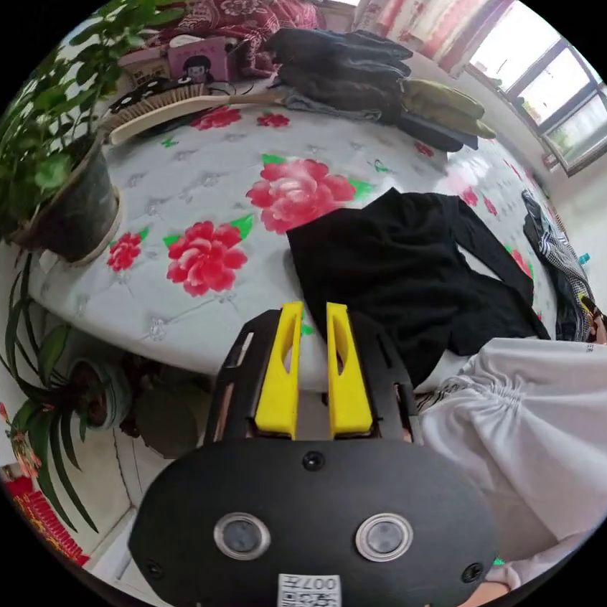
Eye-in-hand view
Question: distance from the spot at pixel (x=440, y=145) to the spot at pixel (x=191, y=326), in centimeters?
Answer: 97.9

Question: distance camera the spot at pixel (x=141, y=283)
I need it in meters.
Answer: 0.293

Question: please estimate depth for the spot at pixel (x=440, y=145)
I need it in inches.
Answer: 20.4

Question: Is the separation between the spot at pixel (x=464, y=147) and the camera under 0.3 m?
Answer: no

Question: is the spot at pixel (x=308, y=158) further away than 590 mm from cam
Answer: no

